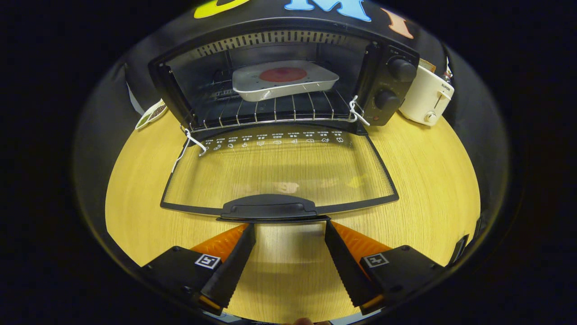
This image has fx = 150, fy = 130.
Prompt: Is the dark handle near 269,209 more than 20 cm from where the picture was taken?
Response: No

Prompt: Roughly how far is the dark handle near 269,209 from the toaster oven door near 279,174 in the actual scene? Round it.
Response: 6 cm

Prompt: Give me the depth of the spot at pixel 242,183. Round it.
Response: 16 cm

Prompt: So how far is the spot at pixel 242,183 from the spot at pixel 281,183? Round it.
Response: 5 cm

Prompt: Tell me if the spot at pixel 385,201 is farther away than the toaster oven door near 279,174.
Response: No

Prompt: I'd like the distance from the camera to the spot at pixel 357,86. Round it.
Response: 15 cm

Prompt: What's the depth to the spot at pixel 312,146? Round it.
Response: 20 cm

